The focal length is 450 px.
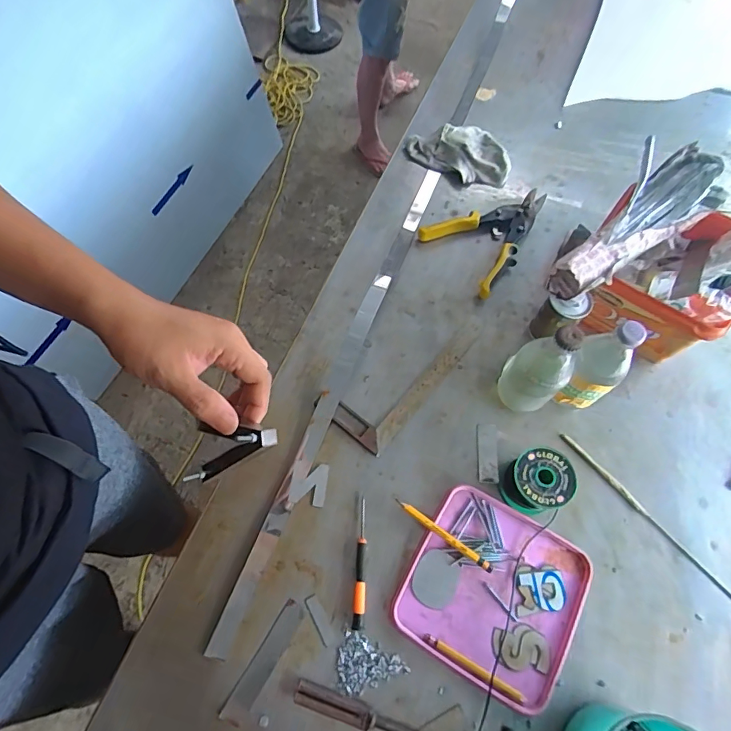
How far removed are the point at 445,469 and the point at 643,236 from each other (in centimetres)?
38.2

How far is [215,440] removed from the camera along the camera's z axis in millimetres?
1392

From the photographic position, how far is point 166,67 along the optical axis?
1.648 meters

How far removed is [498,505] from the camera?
1.866ft

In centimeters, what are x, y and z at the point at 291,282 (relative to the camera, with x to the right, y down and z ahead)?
(-26.3, -29.5, 159.5)

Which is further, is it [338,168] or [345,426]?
[338,168]

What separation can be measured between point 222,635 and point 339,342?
1.286 feet

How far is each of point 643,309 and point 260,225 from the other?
1.460 meters

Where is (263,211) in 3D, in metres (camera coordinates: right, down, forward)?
(-0.400, -0.602, 1.753)

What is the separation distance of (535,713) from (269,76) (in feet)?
7.591

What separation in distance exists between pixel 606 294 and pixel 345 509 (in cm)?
44.2

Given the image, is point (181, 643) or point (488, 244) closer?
point (181, 643)

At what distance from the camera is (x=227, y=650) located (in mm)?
502

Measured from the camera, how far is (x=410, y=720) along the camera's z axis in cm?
47.9

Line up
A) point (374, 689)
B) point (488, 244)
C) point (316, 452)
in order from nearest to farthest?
point (374, 689)
point (316, 452)
point (488, 244)

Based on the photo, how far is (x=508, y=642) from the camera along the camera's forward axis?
0.510m

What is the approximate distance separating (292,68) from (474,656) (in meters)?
2.291

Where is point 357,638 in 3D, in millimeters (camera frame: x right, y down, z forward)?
(-10, 306, 510)

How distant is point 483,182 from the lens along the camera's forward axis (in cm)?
79.0

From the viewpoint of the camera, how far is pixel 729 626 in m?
0.520

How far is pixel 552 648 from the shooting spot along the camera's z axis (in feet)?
1.659

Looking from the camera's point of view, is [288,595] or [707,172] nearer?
[288,595]

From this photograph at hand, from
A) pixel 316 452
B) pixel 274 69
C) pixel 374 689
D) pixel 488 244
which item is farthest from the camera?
pixel 274 69
